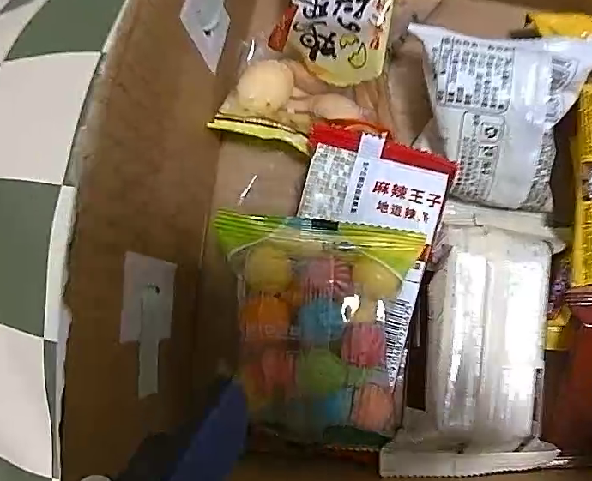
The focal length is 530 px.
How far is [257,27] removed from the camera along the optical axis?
239 millimetres

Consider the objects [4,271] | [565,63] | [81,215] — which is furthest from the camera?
[4,271]

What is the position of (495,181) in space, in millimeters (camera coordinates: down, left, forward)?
(-25, -82, 208)

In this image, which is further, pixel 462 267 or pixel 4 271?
pixel 4 271

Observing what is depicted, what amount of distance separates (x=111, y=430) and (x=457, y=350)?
5.00 inches

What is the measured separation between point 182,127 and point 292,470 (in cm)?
13.6

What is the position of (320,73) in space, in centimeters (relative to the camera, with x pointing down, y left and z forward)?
(-6.9, -0.8, 21.5)

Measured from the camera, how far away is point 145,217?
0.580 feet

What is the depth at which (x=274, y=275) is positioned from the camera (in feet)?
0.625

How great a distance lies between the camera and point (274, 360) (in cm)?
18.7

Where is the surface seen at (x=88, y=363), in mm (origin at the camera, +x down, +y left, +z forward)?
(34, 60, 141)

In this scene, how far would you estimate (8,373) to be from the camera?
0.240 metres

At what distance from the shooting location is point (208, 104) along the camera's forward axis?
21.6 centimetres

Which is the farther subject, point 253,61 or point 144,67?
point 253,61

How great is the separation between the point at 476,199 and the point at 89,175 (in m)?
0.154

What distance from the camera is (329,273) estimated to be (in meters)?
0.191

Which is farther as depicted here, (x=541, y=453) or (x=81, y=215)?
(x=541, y=453)

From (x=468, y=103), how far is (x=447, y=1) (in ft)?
0.258

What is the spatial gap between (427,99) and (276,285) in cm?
10.1

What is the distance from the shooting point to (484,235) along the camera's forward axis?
201 millimetres

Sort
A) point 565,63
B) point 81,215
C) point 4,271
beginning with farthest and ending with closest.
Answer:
1. point 4,271
2. point 565,63
3. point 81,215

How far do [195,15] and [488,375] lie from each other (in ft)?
0.579

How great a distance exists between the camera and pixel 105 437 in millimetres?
148
